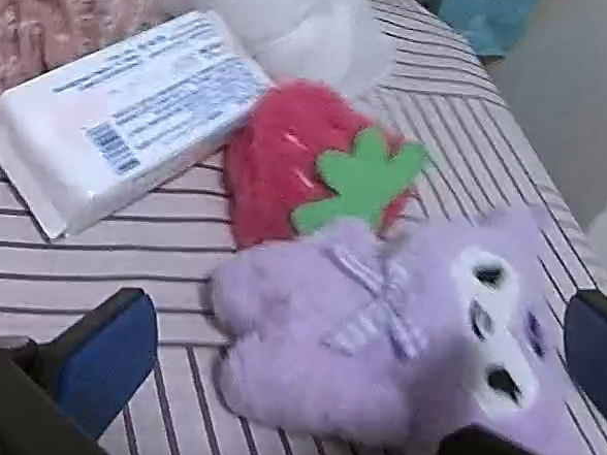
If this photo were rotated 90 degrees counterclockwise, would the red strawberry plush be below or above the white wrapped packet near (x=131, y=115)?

above

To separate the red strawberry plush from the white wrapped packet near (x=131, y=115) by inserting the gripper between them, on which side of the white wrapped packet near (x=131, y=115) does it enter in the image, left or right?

right

